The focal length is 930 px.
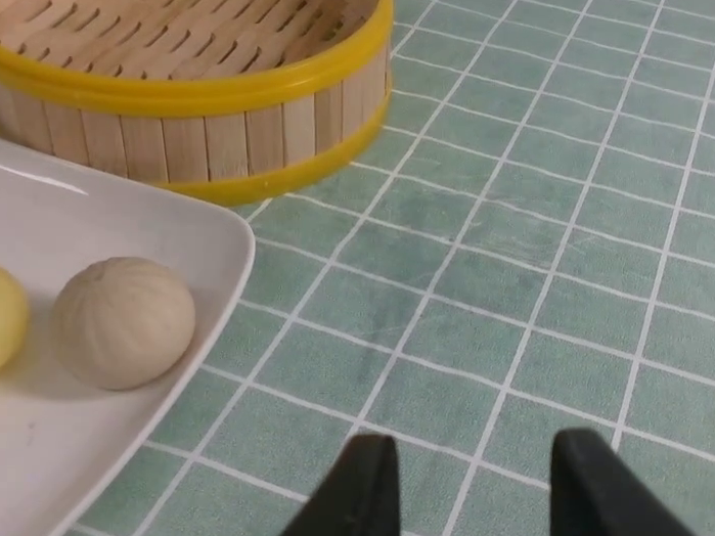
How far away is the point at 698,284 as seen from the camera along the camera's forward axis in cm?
42.4

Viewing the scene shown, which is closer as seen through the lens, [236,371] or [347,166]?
[236,371]

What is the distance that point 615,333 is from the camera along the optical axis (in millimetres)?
398

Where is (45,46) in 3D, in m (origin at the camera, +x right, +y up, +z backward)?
(-0.166, 0.119, -0.514)

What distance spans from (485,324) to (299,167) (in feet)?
0.419

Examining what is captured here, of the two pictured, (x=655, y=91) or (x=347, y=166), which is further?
(x=655, y=91)

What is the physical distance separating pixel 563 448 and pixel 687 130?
459 millimetres

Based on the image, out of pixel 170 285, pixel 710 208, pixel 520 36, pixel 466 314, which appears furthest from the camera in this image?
pixel 520 36

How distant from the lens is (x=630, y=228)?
45.4 cm

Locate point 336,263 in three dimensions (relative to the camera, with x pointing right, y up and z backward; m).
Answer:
(-0.010, 0.002, -0.429)

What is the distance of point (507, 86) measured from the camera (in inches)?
21.87

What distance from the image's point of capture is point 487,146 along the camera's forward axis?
50.4 cm

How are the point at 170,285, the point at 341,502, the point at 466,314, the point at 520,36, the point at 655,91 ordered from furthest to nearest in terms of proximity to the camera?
the point at 520,36 > the point at 655,91 > the point at 466,314 > the point at 170,285 > the point at 341,502

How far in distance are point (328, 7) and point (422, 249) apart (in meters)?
0.200

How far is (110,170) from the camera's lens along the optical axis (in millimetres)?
445

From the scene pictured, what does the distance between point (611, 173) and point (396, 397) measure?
0.199 m

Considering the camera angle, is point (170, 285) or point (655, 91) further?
point (655, 91)

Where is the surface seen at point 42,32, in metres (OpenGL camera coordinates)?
(-0.171, 0.129, -0.525)

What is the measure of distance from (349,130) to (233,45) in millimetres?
97

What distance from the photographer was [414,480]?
0.339m

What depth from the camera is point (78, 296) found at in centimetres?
34.9

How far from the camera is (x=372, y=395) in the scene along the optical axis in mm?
370

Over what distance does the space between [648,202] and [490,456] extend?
0.625ft
